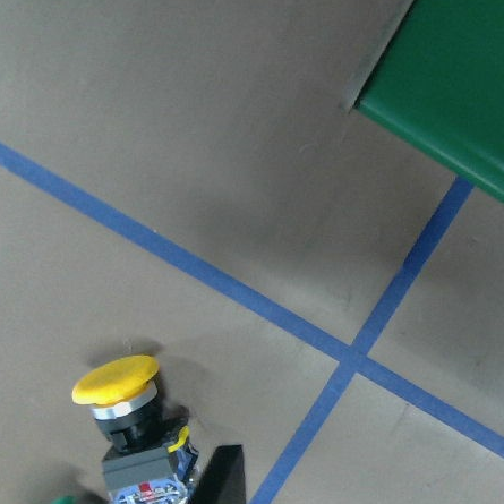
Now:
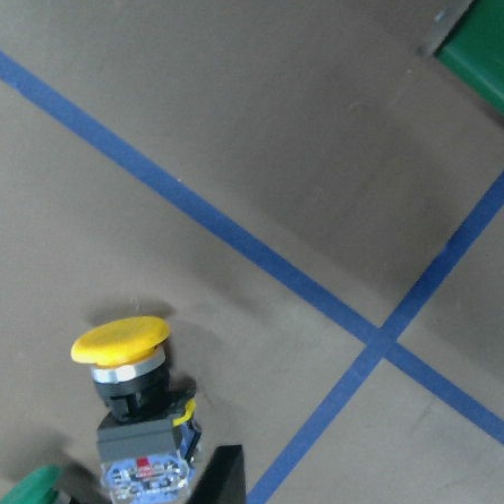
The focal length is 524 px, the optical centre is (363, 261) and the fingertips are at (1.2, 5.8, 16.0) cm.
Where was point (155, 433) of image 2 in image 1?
[153, 460]
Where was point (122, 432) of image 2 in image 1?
[124, 461]
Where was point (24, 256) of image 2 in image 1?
[23, 310]
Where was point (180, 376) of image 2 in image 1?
[174, 406]
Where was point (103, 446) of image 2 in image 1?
[109, 476]
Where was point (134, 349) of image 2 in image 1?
[127, 387]
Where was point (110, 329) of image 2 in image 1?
[105, 370]
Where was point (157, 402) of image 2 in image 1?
[153, 432]
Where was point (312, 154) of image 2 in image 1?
[270, 195]
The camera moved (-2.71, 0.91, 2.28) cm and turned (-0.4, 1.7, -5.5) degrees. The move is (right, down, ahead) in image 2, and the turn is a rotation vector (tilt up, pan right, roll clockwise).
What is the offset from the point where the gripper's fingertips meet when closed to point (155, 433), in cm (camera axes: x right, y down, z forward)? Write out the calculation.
In image 1: (153, 460)
Lens distortion: small
With the camera's turn undone = (153, 460) rotated by (0.4, -1.7, 5.5) degrees = (117, 436)
Shift in x = 117 - 155 = -38 px
Pixels from centre = 117 - 363 = -246 px
Depth = (focal length * move right - pixels from centre * move ahead) / shift = (524 * (-2.71) - (-246) * 2.28) / (-38) = (-1420.04 - (-560.88)) / (-38) = -859.16 / (-38) = 22.6 cm
Right of the camera = (x - centre x) * depth / focal length = (155 - 363) * 22.6 / 524 = -9.0 cm
Down from the camera = (y - centre y) * depth / focal length = (433 - 261) * 22.6 / 524 = 7.4 cm
From the fingertips = (right, down, depth) - fingertips = (-9.0, 7.4, 22.6) - (1.2, 5.8, 16.0) = (-10.2, 1.6, 6.6) cm
Is that point where the fingertips would close? no
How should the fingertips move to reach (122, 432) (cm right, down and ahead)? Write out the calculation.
In image 1: (124, 461)
Lens distortion: small
With the camera's turn undone = (124, 461) rotated by (0.4, -1.7, 5.5) degrees = (87, 435)
Shift in x = 87 - 122 = -35 px
Pixels from centre = 87 - 363 = -276 px
Depth = (focal length * move right - pixels from centre * move ahead) / shift = (524 * (-2.71) - (-276) * 2.28) / (-35) = (-1420.04 - (-629.28)) / (-35) = -790.76 / (-35) = 22.6 cm
Right of the camera = (x - centre x) * depth / focal length = (122 - 363) * 22.6 / 524 = -10.4 cm
Down from the camera = (y - centre y) * depth / focal length = (432 - 261) * 22.6 / 524 = 7.4 cm
From the fingertips = (right, down, depth) - fingertips = (-10.4, 7.4, 22.6) - (1.2, 5.8, 16.0) = (-11.6, 1.6, 6.6) cm
Is that point where the fingertips would close? no
